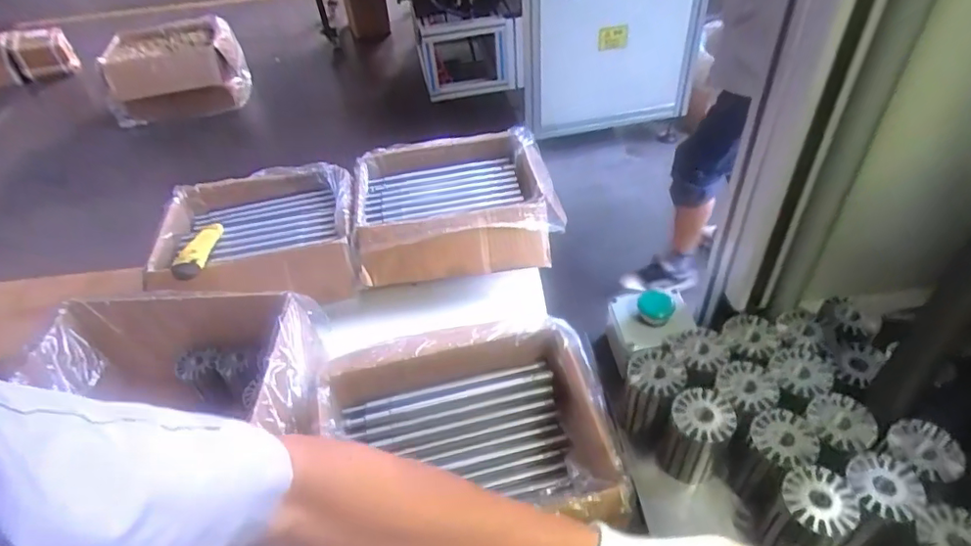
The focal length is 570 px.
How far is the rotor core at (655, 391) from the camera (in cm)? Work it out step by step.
Endpoints: (681, 359), (625, 430)
Physical size ≈ 8.9 cm
Size in the image = √((681 - 625)² + (430 - 359)²) = 90 px
Distance from the camera = focal length · physical size / size in the image = 570 · 8.9 / 90 = 56.4 cm
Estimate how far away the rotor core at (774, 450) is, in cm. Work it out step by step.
Endpoints: (729, 477), (814, 429)
Physical size ≈ 8.7 cm
Size in the image = √((814 - 729)² + (477 - 429)²) = 98 px
Distance from the camera = focal length · physical size / size in the image = 570 · 8.7 / 98 = 50.6 cm
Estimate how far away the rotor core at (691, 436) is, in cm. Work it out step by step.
Endpoints: (717, 390), (673, 478)
Physical size ≈ 9.1 cm
Size in the image = √((717 - 673)² + (478 - 390)²) = 98 px
Distance from the camera = focal length · physical size / size in the image = 570 · 9.1 / 98 = 52.9 cm
